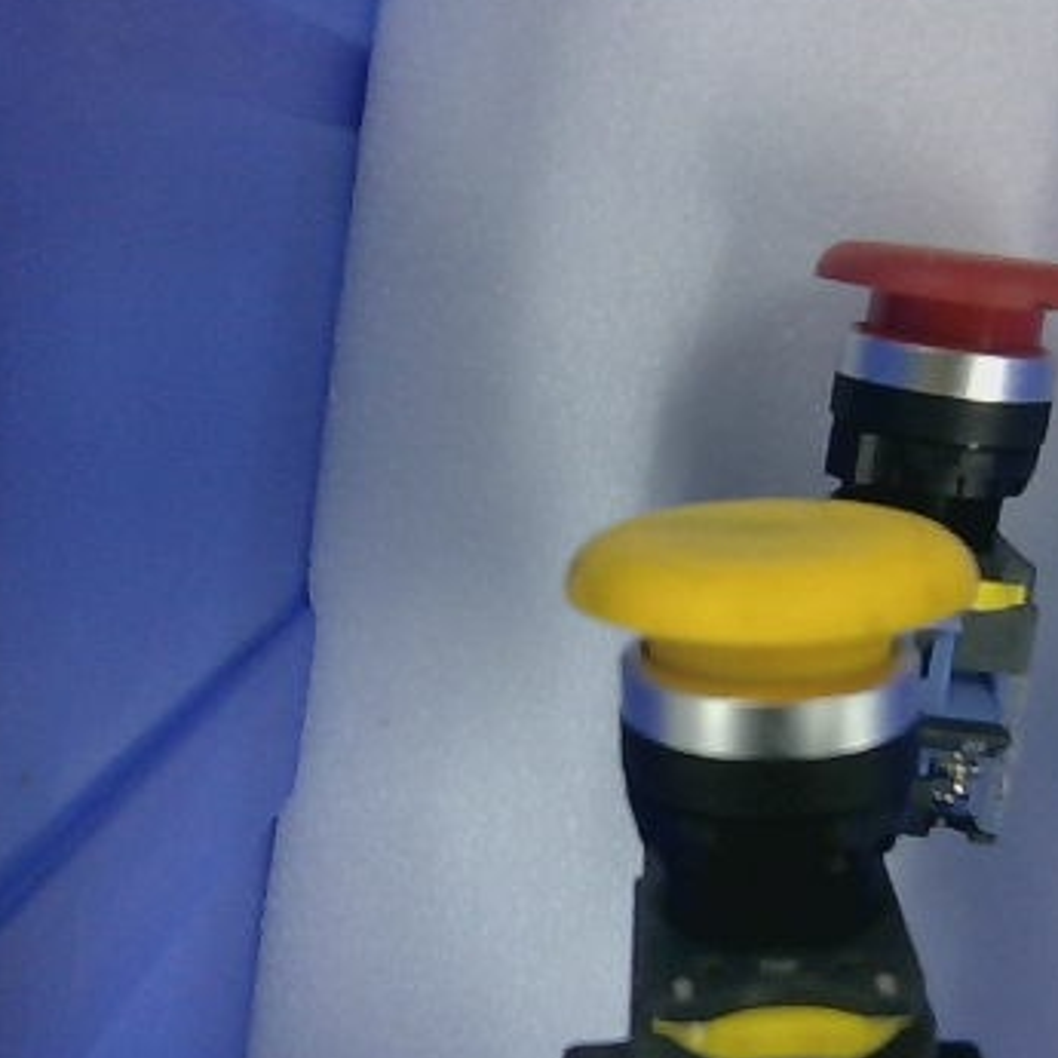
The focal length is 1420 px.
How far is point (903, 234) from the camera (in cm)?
22.2
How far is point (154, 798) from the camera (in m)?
0.182
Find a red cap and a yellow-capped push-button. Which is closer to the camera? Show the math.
Red cap: pixel (936, 295), depth ≈ 18.6 cm
Yellow-capped push-button: pixel (786, 599), depth ≈ 13.1 cm
Compare the depths: 13.1 < 18.6
Answer: yellow-capped push-button
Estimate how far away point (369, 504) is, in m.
0.235
